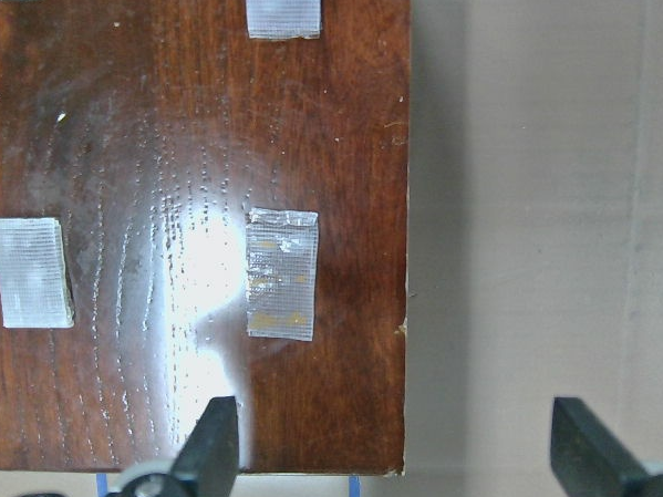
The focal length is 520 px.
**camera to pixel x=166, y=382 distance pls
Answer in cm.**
25.9 cm.

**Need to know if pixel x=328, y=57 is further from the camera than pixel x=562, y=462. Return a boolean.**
True

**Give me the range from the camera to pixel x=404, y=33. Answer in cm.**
22.8 cm.

